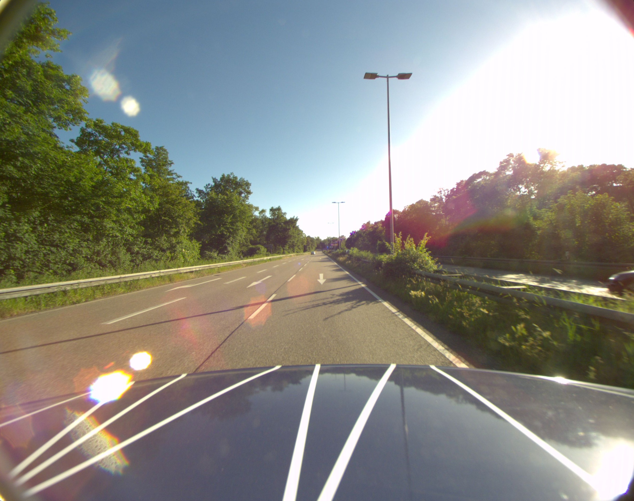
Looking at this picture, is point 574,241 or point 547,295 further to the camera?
point 574,241

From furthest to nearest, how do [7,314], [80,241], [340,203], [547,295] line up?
[340,203]
[80,241]
[547,295]
[7,314]

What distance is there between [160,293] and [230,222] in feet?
63.3

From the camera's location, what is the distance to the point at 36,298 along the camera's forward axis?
700 cm

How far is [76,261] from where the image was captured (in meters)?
11.6

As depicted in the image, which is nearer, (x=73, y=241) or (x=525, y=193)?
(x=73, y=241)

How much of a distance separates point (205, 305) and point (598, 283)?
55.6 feet

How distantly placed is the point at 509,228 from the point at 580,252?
4.57 m

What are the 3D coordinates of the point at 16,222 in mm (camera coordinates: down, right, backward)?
(-1298, -12708, -9365)

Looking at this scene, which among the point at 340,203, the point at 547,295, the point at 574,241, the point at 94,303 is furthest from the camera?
the point at 340,203

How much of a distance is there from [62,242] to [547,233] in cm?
3020

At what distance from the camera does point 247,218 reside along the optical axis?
1205 inches

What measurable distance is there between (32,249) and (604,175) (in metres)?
85.3

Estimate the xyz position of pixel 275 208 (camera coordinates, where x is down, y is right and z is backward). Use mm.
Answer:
(-12046, -11597, -60566)

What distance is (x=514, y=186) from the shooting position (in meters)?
37.1

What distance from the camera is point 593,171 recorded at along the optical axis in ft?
163

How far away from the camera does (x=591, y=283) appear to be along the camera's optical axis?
10.6 metres

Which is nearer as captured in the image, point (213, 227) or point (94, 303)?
point (94, 303)

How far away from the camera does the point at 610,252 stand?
13.5 metres

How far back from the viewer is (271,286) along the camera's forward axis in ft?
35.5

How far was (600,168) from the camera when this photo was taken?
4952 cm

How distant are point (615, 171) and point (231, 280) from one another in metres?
77.6

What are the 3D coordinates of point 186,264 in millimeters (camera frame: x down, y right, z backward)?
(840, -9777, -16481)
